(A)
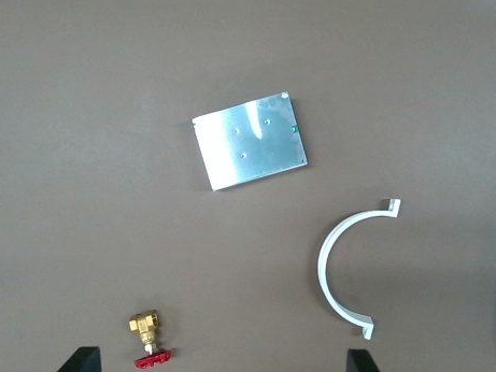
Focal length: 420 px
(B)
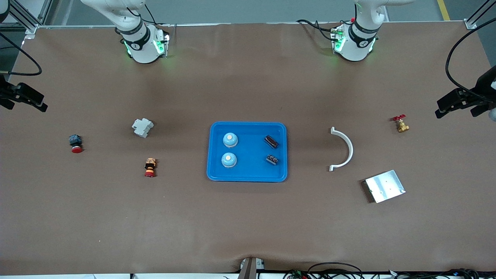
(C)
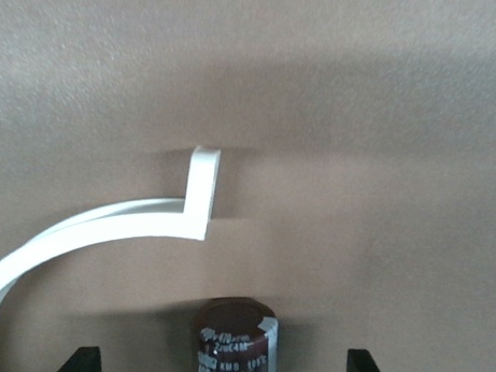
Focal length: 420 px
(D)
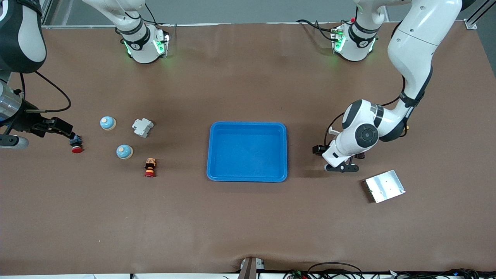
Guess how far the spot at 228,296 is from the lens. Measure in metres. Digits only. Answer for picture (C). 0.15
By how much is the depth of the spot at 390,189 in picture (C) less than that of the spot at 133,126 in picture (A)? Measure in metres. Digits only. 0.45
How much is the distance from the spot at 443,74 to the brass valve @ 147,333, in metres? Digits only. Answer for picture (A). 0.55
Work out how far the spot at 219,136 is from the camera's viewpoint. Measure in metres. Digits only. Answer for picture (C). 0.14
